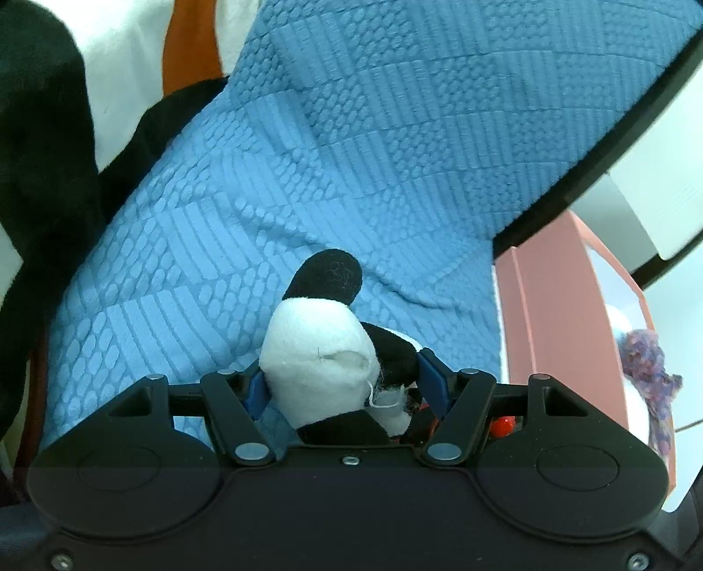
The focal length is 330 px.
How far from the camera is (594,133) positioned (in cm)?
27.8

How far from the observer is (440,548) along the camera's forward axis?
3.7cm

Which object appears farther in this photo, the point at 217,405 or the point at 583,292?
the point at 583,292

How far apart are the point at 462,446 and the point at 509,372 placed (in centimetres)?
29.0

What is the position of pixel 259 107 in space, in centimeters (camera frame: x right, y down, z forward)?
(-9.0, -17.4, 27.9)

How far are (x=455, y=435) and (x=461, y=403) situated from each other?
1.6 cm

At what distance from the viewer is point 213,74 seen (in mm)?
273

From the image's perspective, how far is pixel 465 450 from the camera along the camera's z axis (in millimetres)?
61

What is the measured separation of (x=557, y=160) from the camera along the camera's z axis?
0.32 meters

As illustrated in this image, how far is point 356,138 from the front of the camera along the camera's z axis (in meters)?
0.31

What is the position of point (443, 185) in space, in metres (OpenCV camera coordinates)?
(0.106, -0.116, 0.359)

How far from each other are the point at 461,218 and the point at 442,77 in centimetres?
17.0

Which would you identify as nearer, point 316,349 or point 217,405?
point 217,405

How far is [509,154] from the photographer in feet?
1.06

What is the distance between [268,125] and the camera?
28.3cm

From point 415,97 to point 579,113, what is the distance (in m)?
0.20

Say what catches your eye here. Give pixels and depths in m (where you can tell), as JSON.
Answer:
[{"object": "figurine", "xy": [501, 424]}, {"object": "black-and-white panda plush", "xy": [320, 351], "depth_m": 0.117}]
